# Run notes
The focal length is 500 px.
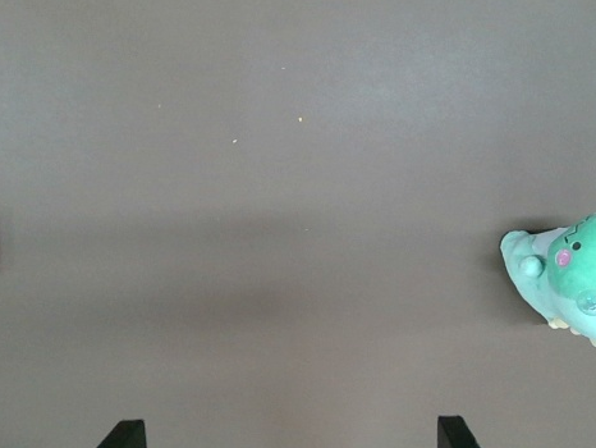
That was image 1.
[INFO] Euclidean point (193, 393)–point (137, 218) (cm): 24.7
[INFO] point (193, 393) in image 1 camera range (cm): 67.0
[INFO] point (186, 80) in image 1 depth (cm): 60.1
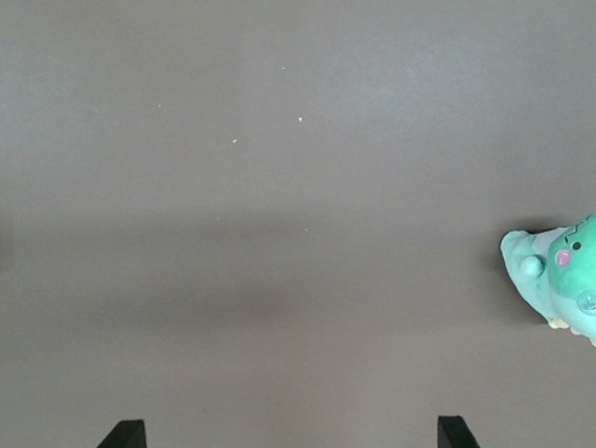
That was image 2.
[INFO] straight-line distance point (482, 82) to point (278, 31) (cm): 24.6
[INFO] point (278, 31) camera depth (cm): 58.4
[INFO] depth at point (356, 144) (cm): 59.9
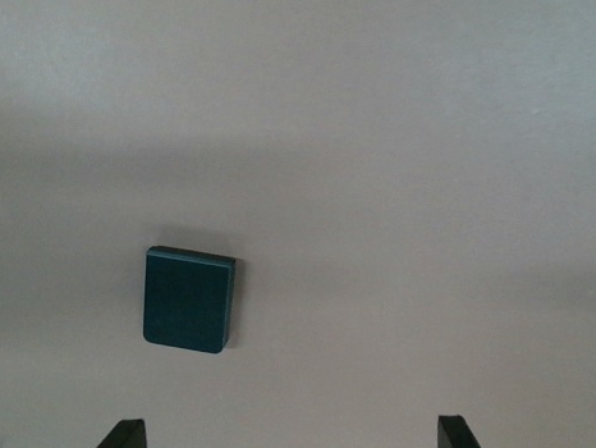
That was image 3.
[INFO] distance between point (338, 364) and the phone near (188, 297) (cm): 14.1
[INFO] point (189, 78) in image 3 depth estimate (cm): 39.1
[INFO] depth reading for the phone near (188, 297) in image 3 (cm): 41.2
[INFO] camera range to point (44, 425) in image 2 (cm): 69.4
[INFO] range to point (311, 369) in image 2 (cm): 65.2
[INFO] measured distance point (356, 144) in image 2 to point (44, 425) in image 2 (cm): 57.6
